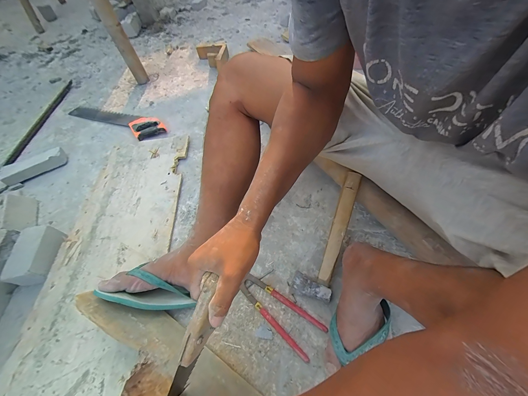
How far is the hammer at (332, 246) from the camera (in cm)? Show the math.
Edges: (350, 171), (317, 299)
Real size parallel to the image plane ≈ 31.2 cm
Size in pixels = √((350 − 317)² + (299 − 171)²) = 132 px
Focal length ≈ 220 px
Depth = focal length × real size ÷ size in pixels = 220 × 31.2 ÷ 132 = 52.0 cm
